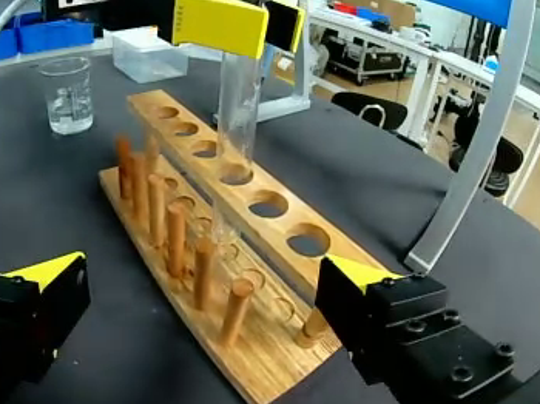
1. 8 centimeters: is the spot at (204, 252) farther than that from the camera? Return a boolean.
true
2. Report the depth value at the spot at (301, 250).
Roughly 26.8 centimeters from the viewpoint.
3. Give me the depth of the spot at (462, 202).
23.0 centimeters.
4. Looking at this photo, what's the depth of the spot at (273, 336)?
That's 18.8 centimeters.
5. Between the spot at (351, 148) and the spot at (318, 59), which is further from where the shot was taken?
Farther: the spot at (318, 59)
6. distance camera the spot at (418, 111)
Approximately 185.6 centimeters.
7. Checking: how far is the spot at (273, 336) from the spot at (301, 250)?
Approximately 9.4 centimeters.
